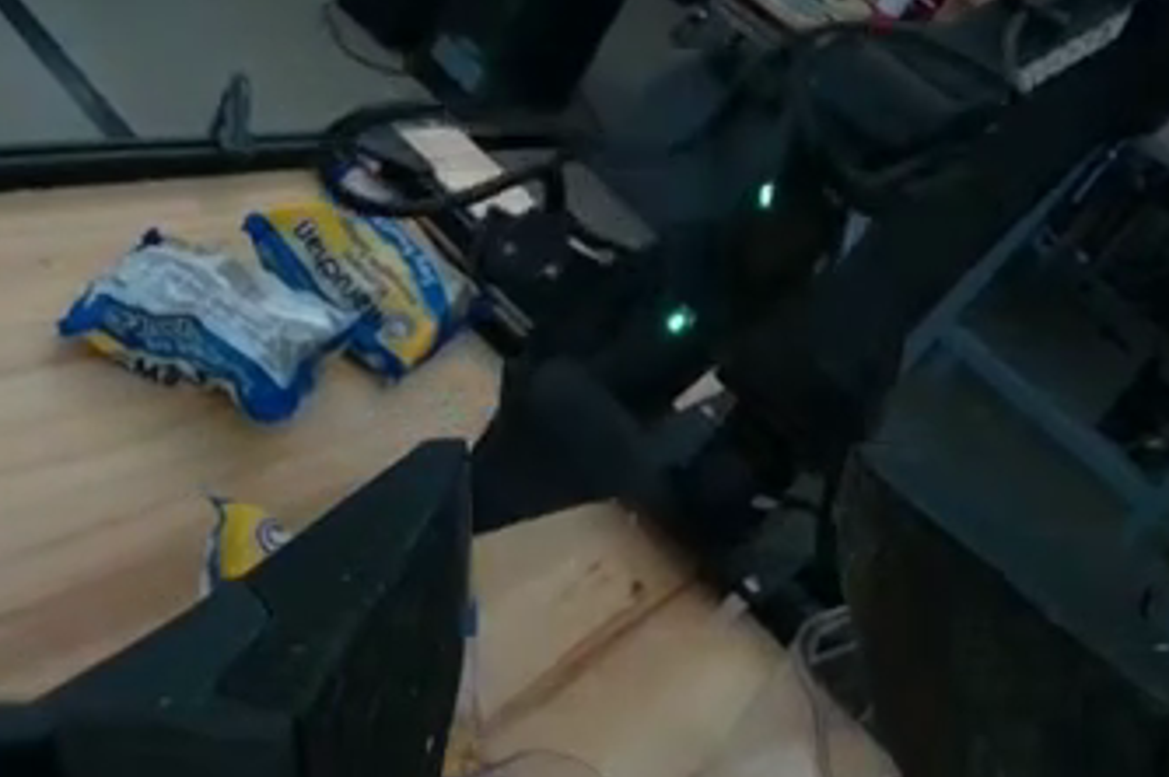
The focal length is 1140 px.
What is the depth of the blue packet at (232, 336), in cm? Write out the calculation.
Real size ≈ 11.3 cm
Endpoints: (103, 276), (312, 373)
Size in pixels = √((312 − 103)² + (373 − 276)²) = 230 px
Depth = focal length × real size ÷ size in pixels = 1140 × 11.3 ÷ 230 = 56.0 cm
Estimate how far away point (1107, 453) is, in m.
2.922
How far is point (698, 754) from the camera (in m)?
0.557
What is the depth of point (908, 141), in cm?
44.5
